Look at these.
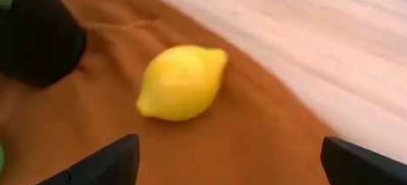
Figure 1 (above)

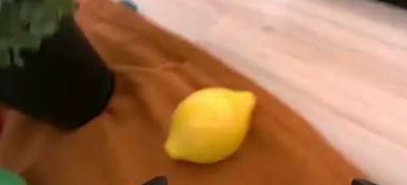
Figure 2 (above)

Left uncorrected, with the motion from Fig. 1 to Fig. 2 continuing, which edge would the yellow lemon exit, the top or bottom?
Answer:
bottom
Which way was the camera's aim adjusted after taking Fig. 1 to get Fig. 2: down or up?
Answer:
up
